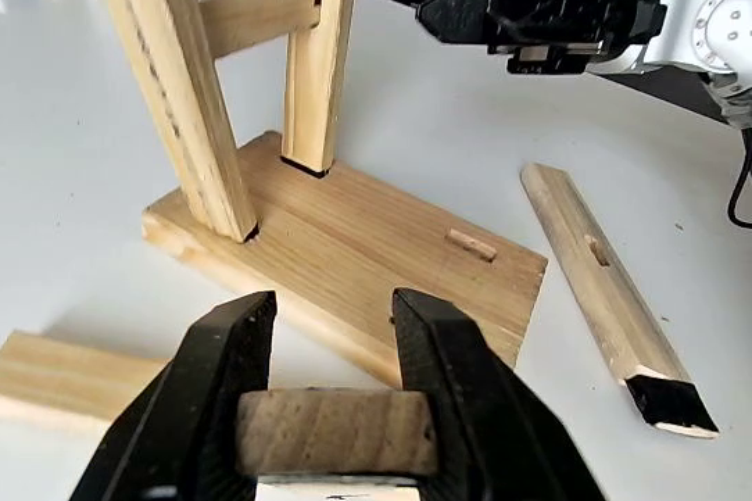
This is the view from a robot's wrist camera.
In the real world, the longest dimension of the short crossbar is about 3.1 cm.
The camera is separated from the short crossbar by 6.6 cm.
